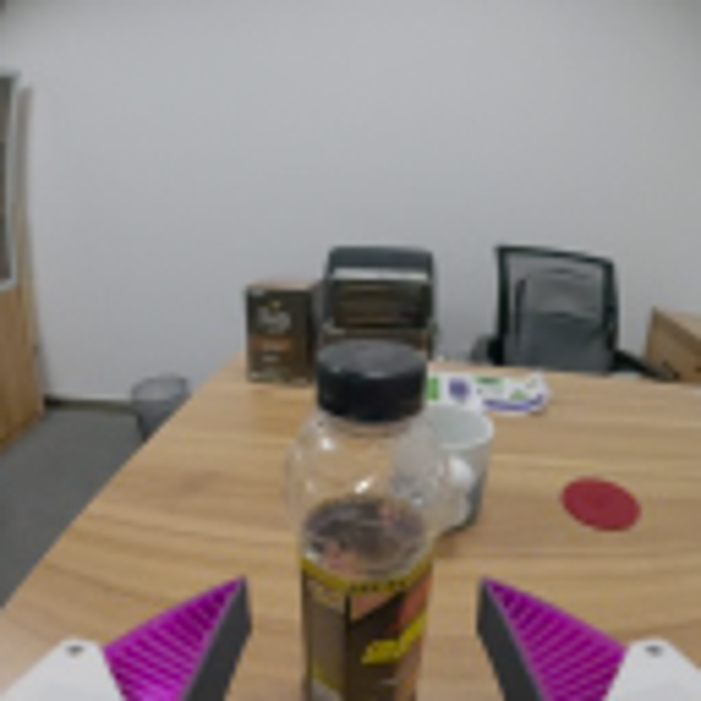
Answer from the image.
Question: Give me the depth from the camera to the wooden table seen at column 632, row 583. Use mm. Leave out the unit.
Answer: 324

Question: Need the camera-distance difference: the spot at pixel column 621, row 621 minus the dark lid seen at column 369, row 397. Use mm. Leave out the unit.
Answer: 126

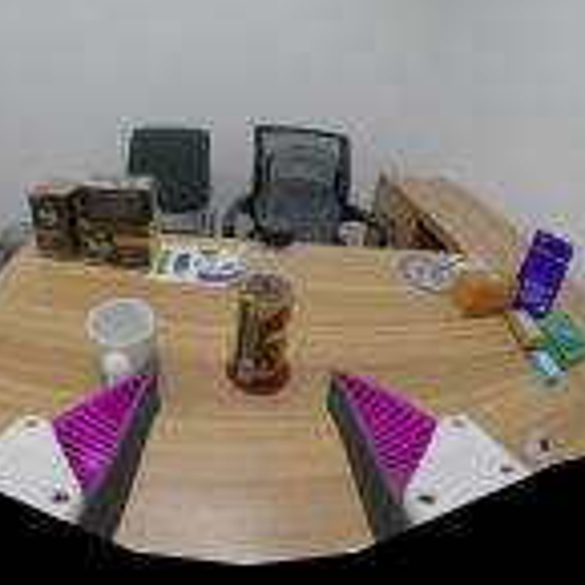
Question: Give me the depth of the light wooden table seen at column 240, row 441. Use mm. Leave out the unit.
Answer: 397

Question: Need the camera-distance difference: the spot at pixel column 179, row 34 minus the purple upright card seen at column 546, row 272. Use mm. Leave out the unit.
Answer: 654

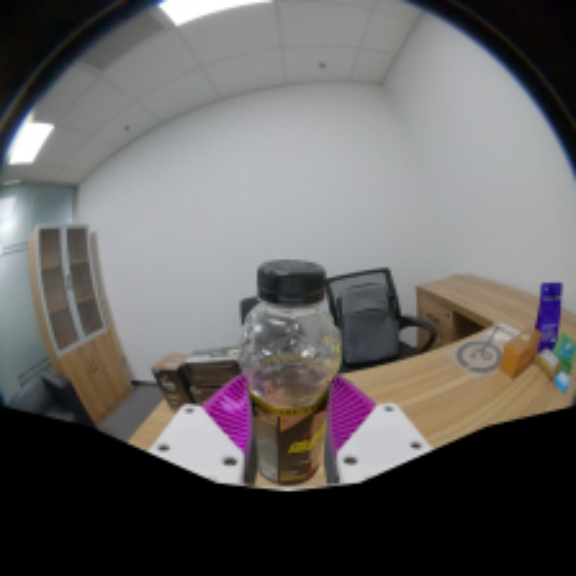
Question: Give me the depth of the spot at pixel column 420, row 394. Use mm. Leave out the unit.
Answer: 402

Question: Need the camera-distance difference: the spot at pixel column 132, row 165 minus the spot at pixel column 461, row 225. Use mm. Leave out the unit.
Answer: 385

